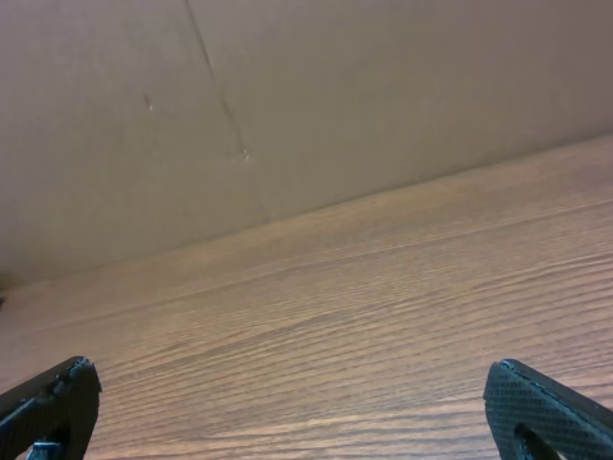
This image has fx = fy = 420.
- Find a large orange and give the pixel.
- This image doesn't seem to have a large orange in it.
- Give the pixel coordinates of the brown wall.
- (268, 104)
